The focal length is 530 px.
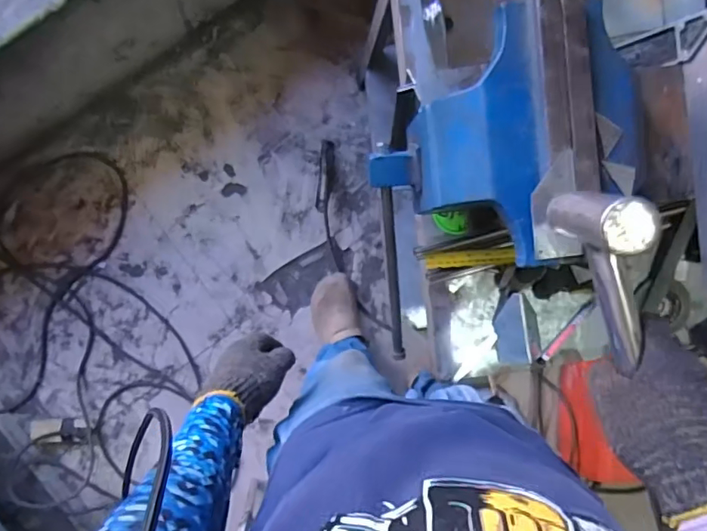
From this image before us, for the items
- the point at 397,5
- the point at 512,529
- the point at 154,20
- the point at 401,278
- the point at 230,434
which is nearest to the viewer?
the point at 512,529

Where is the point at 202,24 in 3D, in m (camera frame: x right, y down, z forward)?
(-0.334, -0.532, 1.171)

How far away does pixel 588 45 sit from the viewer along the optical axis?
1.614 ft

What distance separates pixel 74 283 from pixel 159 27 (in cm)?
60.4

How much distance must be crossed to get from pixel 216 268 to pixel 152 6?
0.565m

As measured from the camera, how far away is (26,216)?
1203 millimetres

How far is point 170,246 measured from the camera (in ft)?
4.100

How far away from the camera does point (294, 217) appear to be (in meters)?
1.269

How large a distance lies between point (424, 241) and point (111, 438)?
0.935 m

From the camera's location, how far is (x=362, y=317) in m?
1.298

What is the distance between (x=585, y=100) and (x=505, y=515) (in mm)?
381

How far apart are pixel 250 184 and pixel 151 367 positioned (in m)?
0.490

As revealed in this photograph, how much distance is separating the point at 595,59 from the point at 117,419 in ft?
4.046

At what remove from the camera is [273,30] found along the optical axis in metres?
1.212

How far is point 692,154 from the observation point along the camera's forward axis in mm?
584

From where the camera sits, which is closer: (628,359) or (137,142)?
(628,359)

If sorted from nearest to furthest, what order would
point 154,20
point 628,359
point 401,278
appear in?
point 628,359 < point 154,20 < point 401,278

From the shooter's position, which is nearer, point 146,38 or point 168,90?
point 146,38

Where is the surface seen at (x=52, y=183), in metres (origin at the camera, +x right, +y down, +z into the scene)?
(-0.672, -0.183, 1.200)

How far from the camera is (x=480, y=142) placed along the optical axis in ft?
1.699

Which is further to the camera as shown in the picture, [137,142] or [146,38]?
[137,142]

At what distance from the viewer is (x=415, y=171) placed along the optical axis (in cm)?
63.1

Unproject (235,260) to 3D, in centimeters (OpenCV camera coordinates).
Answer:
(-28.1, -1.3, 126.9)
